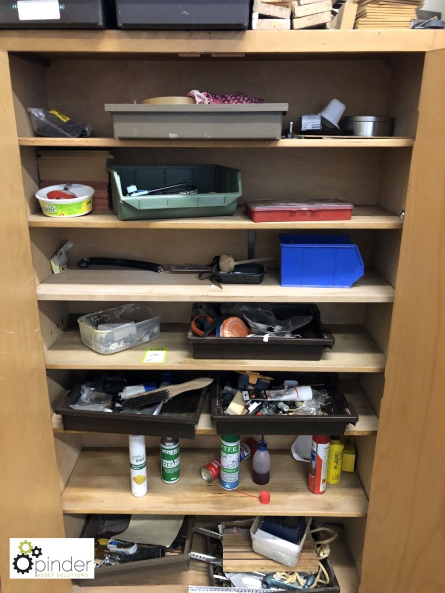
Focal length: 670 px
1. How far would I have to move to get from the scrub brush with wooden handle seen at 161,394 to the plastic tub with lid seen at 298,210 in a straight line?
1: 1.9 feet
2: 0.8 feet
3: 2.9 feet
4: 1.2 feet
1
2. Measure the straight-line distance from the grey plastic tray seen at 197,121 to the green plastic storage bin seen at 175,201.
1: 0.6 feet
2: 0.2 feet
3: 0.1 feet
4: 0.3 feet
1
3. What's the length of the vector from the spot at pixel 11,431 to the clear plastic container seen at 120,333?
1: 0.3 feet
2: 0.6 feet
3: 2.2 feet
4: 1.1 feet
4
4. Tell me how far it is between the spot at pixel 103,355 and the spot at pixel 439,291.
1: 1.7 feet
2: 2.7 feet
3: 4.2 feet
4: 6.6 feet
2
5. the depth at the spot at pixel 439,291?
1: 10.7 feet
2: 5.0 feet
2
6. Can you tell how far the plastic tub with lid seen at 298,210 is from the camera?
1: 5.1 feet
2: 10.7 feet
1
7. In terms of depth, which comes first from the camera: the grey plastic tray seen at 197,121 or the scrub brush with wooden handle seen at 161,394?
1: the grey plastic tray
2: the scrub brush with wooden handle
1
